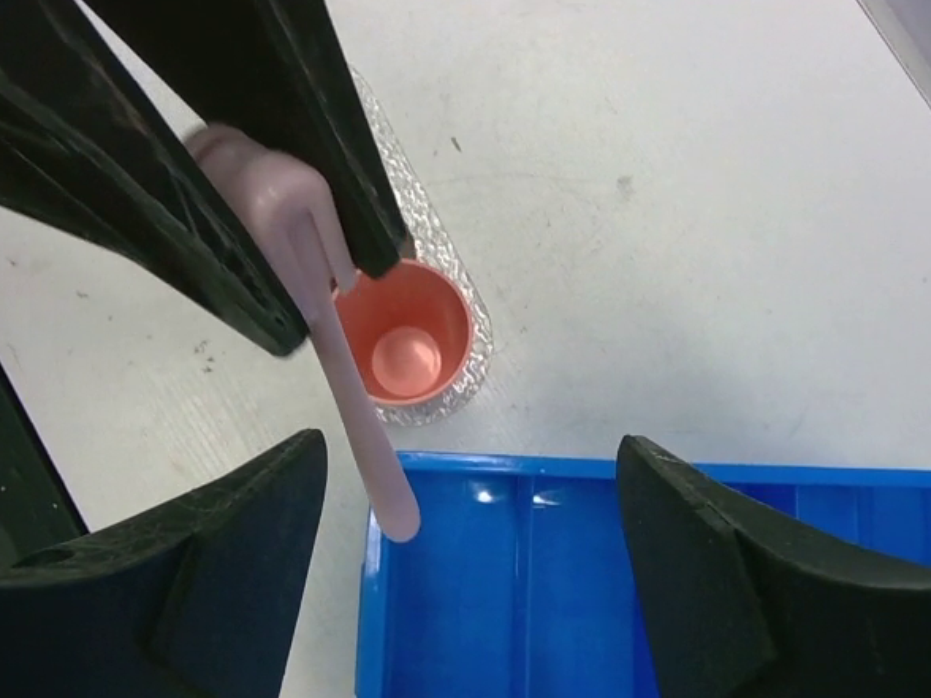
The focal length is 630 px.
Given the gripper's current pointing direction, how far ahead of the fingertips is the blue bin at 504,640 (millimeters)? Roughly 46 mm
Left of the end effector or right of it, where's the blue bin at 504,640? Right
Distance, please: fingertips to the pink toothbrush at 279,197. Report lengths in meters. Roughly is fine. Roughly 0.08 m
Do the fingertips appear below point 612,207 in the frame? Yes
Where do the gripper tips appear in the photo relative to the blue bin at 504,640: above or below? Above
